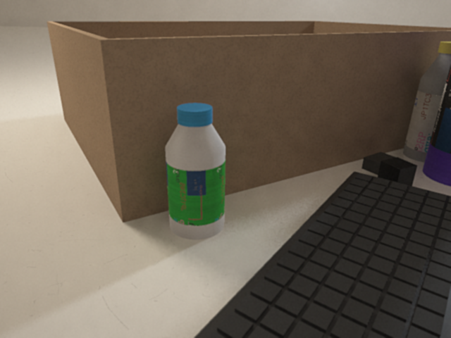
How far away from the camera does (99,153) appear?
38.8 cm

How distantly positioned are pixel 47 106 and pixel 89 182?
1.340 ft

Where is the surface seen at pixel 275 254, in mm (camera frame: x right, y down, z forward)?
(41, 69, 285)

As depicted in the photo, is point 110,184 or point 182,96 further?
point 110,184

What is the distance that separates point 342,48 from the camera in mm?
410

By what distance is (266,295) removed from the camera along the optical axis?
9.44 inches

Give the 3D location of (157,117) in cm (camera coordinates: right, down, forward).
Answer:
(-6.3, -4.8, 32.6)

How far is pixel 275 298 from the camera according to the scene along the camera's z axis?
0.240m

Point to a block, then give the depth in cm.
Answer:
[397, 170], 41.0 cm

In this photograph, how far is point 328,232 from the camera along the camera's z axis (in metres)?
0.311

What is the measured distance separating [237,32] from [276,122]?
44.1cm

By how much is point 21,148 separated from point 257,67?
0.382 m

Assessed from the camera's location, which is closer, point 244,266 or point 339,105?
point 244,266

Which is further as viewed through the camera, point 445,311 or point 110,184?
point 110,184

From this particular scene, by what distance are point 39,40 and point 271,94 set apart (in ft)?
7.418

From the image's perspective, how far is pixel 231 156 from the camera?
387mm

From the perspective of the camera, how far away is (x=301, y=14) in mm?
3400

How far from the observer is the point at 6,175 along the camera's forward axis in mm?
441
